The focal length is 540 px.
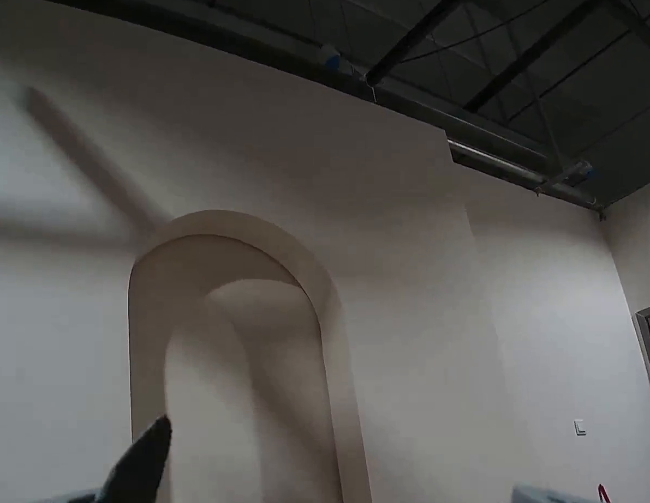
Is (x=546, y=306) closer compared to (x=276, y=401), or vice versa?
(x=276, y=401)

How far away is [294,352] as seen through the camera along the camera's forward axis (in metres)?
2.047

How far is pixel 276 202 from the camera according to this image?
6.848ft

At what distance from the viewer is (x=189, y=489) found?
159.8 cm

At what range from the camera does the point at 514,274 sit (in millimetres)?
3063

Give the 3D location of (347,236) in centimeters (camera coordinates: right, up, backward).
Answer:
(9.2, 7.0, -221.0)

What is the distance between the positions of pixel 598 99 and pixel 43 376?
563.8 cm

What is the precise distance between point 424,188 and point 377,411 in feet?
3.959

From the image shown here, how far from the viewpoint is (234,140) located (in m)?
2.118

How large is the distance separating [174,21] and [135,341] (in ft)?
4.344

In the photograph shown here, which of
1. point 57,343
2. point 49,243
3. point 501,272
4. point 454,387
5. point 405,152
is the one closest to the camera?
point 57,343

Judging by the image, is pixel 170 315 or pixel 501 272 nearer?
pixel 170 315

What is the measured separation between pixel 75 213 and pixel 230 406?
810 millimetres

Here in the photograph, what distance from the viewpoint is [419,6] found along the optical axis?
4481 mm

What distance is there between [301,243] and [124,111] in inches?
31.01

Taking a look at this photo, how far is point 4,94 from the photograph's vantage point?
1.691 m

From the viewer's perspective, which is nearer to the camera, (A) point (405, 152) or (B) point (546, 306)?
(A) point (405, 152)

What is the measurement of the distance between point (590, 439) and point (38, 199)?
2.910 m

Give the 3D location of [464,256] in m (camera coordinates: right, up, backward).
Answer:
(0.670, -0.011, -2.563)

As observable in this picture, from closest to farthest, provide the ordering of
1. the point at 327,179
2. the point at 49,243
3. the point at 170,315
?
the point at 49,243
the point at 170,315
the point at 327,179

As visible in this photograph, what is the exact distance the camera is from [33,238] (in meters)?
1.528

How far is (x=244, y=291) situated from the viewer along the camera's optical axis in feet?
6.733

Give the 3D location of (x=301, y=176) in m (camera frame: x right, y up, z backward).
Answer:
(-0.096, 0.313, -2.223)
